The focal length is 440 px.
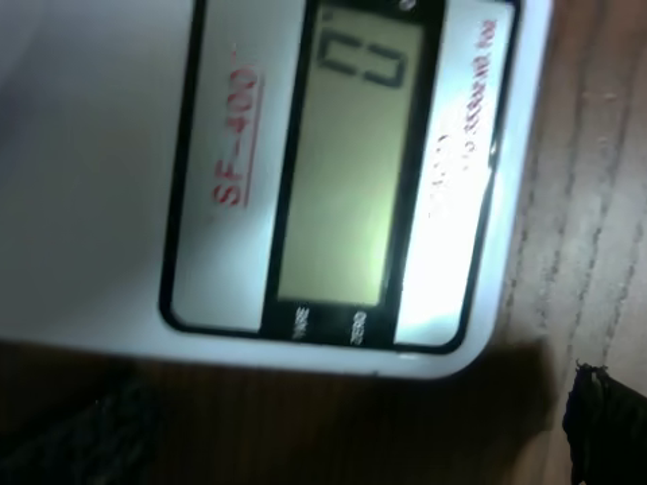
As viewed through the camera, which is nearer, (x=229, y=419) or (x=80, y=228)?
(x=80, y=228)

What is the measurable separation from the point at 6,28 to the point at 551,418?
128 millimetres

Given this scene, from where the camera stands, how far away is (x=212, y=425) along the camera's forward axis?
0.102 m

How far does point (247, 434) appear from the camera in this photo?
102 mm

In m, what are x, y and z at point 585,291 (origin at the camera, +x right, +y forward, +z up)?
(0.061, 0.097, -0.012)

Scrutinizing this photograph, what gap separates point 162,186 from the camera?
7.6 cm

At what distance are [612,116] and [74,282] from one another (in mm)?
114

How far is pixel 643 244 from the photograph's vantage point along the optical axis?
0.095m

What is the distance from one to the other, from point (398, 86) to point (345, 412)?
7.1 centimetres

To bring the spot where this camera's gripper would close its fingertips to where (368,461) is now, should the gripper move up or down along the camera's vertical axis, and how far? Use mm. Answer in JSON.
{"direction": "down", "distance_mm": 17}

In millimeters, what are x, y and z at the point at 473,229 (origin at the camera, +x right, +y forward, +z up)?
(29, 81, 2)

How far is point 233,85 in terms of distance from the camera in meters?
0.075

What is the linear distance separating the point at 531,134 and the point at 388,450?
0.262 feet

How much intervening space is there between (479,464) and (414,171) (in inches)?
2.85

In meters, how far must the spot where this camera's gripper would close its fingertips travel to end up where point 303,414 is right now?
0.015

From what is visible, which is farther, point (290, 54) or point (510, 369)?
point (510, 369)

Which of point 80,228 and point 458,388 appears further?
point 458,388

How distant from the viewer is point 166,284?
0.078 metres

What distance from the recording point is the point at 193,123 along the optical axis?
0.075 meters

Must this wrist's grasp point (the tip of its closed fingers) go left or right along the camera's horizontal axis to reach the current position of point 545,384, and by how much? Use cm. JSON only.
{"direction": "right", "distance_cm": 4.4}

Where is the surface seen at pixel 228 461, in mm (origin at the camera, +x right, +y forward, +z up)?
(-22, 102, -50)

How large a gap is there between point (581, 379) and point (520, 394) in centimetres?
1.4

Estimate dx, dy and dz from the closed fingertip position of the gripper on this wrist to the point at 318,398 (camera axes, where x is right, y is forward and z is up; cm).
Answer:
(-1.0, 0.6, -0.2)

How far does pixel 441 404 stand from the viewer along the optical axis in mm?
100

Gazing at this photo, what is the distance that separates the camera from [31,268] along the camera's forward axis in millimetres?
77
